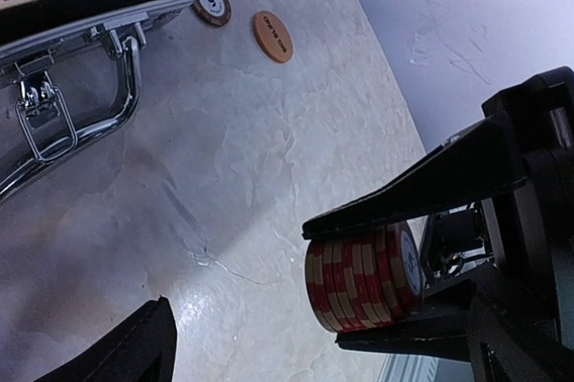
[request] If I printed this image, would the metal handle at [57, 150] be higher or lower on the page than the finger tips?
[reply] Higher
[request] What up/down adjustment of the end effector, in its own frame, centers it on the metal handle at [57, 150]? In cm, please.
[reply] Up by 3.8 cm
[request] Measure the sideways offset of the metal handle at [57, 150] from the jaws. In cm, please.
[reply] Left by 9.7 cm
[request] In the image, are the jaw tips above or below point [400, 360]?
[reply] Above
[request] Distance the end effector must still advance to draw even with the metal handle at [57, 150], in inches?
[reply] 1.4 in
